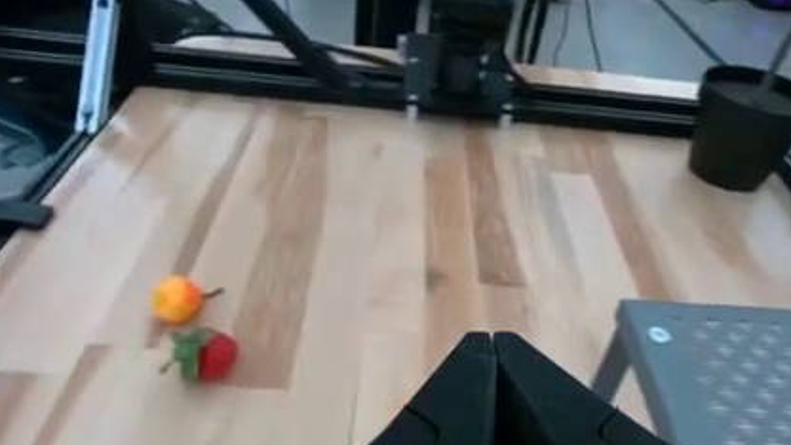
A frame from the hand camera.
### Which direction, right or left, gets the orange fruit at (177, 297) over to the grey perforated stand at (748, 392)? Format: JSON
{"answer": "right"}

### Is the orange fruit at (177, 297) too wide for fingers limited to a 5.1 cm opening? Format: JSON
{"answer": false}

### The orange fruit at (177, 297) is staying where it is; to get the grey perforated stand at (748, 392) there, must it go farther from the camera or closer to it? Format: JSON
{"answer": "farther"}

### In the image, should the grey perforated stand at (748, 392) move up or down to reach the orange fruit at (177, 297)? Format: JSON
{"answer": "up"}

